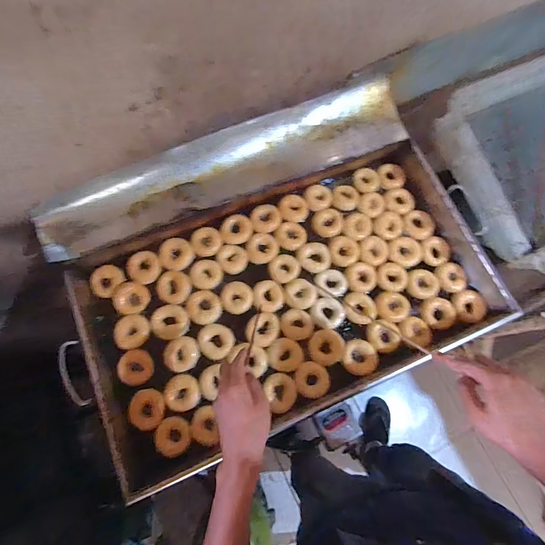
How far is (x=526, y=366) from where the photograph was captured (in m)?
1.38

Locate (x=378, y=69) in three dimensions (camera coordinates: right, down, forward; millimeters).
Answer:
(236, -451, 729)

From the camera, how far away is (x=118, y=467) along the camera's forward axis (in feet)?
1.92

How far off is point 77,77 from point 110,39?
0.231ft

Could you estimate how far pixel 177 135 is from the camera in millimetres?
619

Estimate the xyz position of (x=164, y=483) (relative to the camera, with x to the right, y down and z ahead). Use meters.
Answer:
(-0.189, 0.370, 0.578)

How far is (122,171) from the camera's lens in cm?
64.6

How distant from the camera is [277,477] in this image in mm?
1356

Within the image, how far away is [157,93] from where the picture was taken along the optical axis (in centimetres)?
51.8

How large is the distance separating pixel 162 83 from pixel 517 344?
160.4cm

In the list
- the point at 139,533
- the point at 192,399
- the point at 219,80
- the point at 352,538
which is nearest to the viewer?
the point at 352,538

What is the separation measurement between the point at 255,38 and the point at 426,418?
4.933 ft

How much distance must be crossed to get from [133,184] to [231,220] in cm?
22.3

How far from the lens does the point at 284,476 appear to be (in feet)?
4.45

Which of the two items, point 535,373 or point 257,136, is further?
point 535,373

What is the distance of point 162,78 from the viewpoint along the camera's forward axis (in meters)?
0.50

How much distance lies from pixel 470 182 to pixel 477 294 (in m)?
0.27

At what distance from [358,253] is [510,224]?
0.35 meters

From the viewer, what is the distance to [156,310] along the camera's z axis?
718 mm

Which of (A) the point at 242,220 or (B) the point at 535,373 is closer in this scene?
(A) the point at 242,220

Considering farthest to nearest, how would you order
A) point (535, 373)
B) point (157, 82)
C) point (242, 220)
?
point (535, 373)
point (242, 220)
point (157, 82)

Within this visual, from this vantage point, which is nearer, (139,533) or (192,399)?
(192,399)

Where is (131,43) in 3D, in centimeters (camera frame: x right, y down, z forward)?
(-18.9, -30.6, 43.3)
